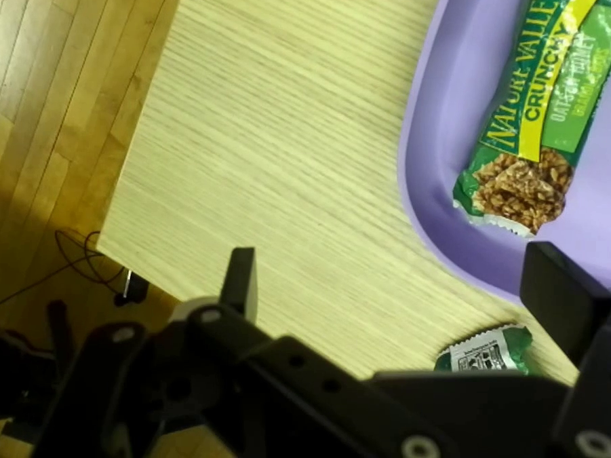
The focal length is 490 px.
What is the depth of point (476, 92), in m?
0.224
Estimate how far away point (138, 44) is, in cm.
105.4
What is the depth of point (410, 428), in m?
0.072
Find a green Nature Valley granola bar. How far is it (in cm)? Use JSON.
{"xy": [582, 4], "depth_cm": 17.7}
